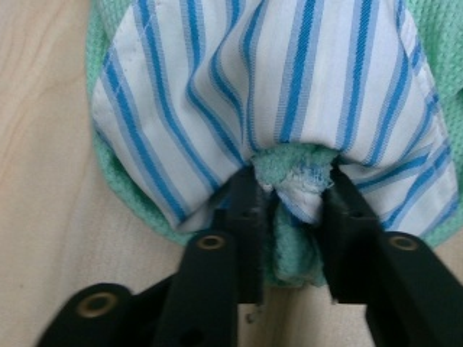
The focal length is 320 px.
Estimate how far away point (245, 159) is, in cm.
9.1
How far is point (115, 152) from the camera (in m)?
0.097
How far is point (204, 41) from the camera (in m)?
0.091
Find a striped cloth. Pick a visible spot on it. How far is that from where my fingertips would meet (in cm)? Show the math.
Where the fingertips would meet: pixel (287, 194), depth ≈ 11.4 cm
Striped cloth: pixel (238, 77), depth ≈ 8.2 cm
Ahead = object depth - fingertip depth = 8.2 - 11.4 = -3.2 cm
Right of the fingertips ≈ -1.6 cm
Down from the fingertips ≈ -3.3 cm
Straight-line distance = √(ahead² + right² + down²) = √((-3.2)² + (-1.6)² + (-3.3)²) = 4.9 cm
